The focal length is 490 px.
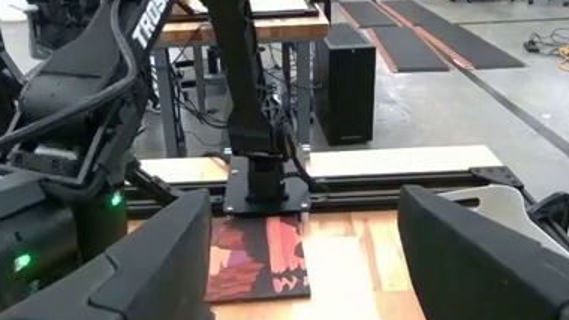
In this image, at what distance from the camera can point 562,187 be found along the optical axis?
2329 mm

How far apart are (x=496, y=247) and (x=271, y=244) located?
57.9 cm

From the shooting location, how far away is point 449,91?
3.370 meters

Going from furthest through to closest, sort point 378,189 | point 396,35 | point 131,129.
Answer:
point 396,35 → point 378,189 → point 131,129

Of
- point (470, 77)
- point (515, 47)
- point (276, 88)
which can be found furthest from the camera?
point (515, 47)

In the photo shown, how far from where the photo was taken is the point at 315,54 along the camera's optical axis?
2754 millimetres

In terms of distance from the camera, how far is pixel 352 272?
2.001 ft

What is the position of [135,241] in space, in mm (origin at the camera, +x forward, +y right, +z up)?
(77, -24, -13)

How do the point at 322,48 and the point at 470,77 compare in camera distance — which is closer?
the point at 322,48

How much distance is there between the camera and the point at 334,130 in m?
2.667

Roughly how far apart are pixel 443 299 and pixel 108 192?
10.62 inches

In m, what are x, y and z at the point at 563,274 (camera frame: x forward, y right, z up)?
(0.069, 0.039, -0.016)

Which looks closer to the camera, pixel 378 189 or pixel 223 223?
pixel 223 223

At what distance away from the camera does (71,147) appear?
29.9 cm

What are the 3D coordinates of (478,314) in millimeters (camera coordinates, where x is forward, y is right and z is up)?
(79, 30, -24)

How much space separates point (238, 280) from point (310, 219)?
0.160 metres

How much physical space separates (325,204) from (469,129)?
93.70 inches

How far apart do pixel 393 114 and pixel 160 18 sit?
2807mm

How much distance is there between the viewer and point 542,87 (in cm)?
345.0

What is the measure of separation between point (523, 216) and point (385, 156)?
284mm

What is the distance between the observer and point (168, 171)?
0.824m

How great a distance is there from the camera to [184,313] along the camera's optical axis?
8.4cm

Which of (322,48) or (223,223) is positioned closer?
(223,223)
